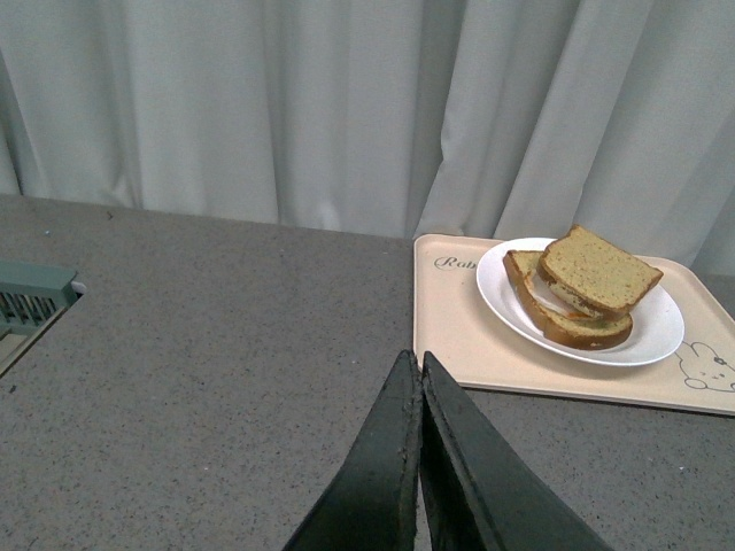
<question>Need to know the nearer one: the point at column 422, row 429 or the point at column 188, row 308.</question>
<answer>The point at column 422, row 429</answer>
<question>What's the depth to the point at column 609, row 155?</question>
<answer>Roughly 56.2 cm</answer>
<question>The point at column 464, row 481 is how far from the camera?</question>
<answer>Roughly 6.5 cm</answer>
